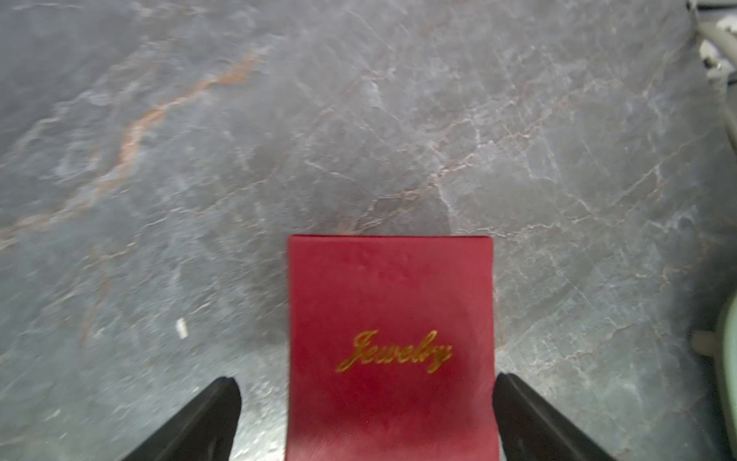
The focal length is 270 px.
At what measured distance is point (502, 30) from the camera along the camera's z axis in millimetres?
163

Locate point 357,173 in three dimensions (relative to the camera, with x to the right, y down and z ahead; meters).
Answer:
(-0.006, -0.029, 0.147)

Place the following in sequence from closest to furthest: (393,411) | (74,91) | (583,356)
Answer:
(393,411) → (74,91) → (583,356)

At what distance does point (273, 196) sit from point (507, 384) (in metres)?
0.128

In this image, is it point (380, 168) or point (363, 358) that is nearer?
point (363, 358)

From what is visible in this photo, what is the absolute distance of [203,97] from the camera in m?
0.140

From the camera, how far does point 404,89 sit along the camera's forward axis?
15.3cm

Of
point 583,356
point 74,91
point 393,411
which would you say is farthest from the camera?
point 583,356

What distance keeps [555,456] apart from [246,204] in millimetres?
146

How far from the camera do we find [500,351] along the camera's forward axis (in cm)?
14.9

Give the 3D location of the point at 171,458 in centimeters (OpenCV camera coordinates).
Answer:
(-4.7, 5.1, 6.5)

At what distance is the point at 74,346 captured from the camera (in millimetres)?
124

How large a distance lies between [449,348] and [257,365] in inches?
3.65

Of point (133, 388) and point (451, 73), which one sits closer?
point (133, 388)

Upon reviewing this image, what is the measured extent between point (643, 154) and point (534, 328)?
0.121 meters

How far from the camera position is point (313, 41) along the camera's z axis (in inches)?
5.86

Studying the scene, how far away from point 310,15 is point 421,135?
86 millimetres

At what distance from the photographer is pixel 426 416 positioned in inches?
4.37

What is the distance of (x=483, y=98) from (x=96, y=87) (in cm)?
20.3

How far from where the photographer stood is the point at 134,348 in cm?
12.7

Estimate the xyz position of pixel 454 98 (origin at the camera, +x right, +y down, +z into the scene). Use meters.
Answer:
(0.049, -0.070, 0.156)

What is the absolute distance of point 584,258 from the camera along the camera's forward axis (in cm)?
15.8

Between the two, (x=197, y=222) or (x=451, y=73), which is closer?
(x=197, y=222)
